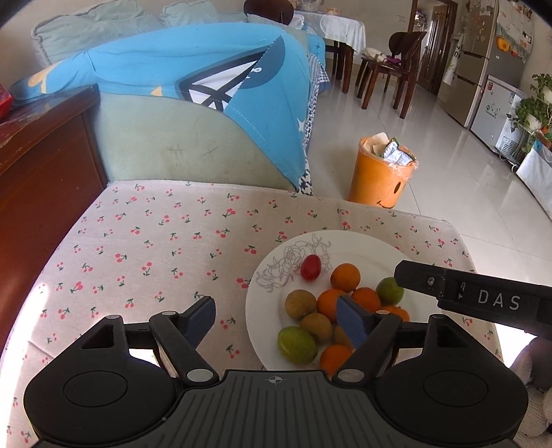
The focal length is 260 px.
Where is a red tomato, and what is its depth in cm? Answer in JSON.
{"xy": [310, 267], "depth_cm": 26.4}
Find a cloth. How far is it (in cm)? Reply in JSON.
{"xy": [138, 248], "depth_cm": 28.2}
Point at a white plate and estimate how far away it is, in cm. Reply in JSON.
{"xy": [365, 246], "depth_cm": 30.0}
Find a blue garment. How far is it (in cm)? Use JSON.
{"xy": [193, 72], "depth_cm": 24.6}
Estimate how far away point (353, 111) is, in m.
1.740
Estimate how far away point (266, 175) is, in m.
0.348
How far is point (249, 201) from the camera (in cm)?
35.4
